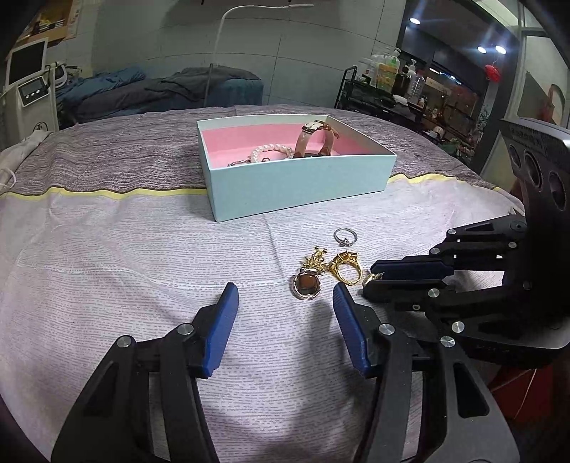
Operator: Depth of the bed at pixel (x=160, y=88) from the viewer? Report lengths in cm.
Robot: 72.2
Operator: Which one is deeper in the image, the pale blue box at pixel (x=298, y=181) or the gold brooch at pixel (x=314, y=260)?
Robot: pale blue box
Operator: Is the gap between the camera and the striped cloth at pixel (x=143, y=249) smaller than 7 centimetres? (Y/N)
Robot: N
